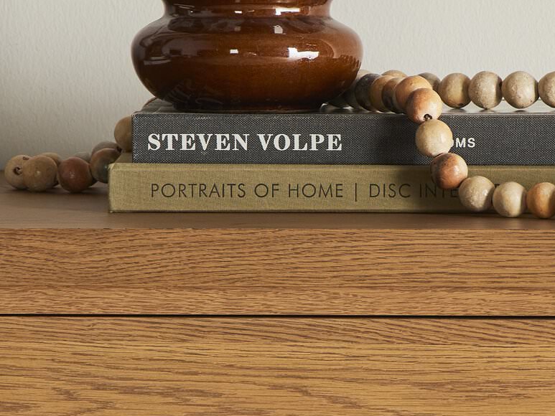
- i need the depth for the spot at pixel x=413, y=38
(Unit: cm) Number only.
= 131.3
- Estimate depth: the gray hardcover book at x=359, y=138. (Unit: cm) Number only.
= 105.8
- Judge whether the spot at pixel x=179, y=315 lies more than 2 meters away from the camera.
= no
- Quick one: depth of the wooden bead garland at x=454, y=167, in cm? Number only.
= 103.4
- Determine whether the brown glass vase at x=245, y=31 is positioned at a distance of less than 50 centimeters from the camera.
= no
